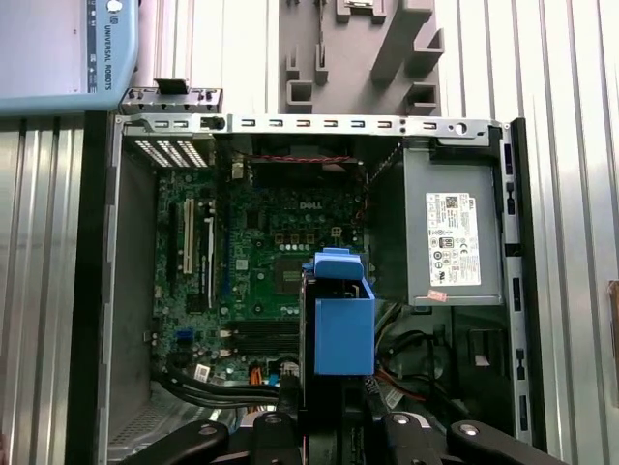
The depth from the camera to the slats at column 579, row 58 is 51.5 cm.
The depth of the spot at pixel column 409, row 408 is 40.3 cm.
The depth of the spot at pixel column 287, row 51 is 48.3 cm.
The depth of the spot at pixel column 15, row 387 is 43.6 cm.
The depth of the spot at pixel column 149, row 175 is 43.0 cm.
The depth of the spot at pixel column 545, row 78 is 50.9 cm.
